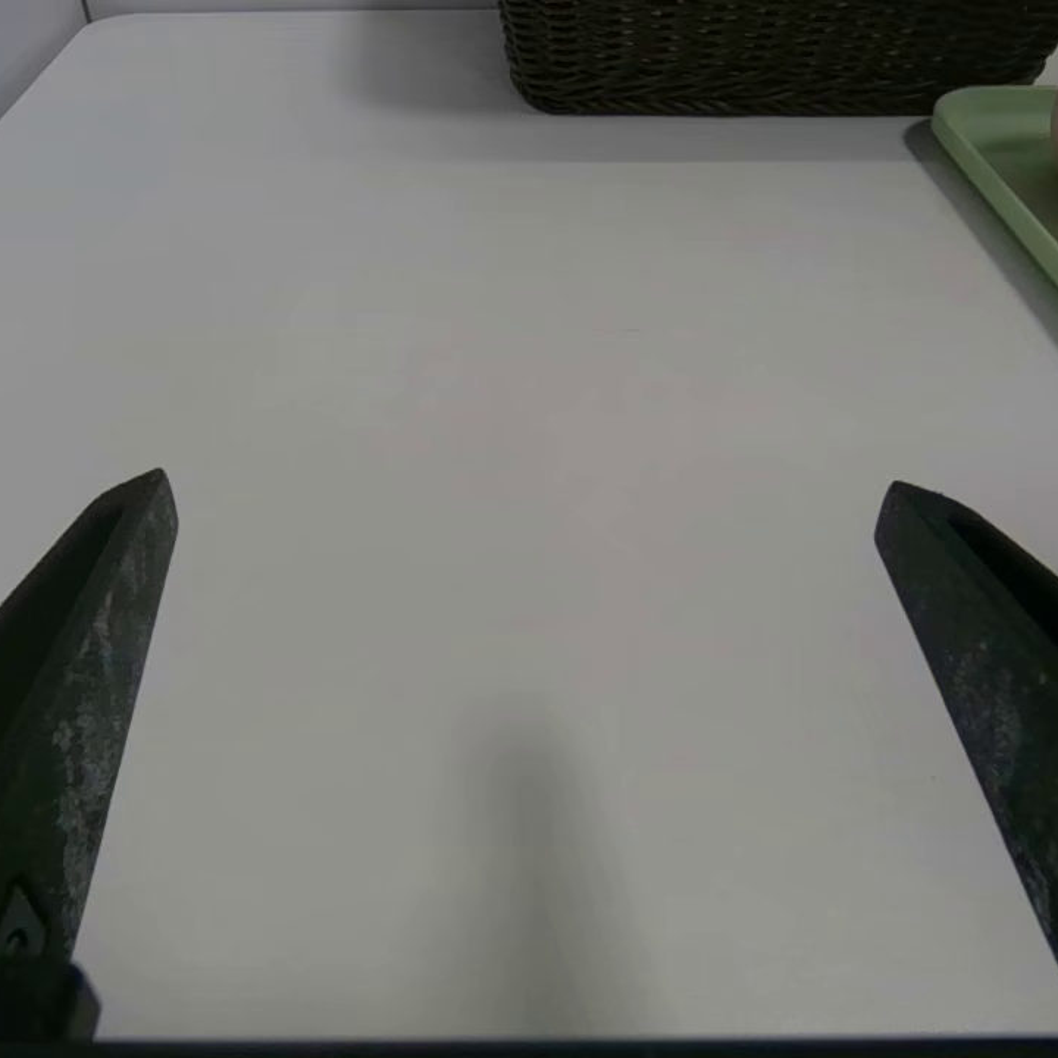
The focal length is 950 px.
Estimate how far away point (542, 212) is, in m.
0.370
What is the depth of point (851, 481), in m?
0.257
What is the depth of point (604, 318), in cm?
31.6
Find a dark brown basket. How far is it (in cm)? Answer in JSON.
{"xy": [610, 56], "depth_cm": 40.9}
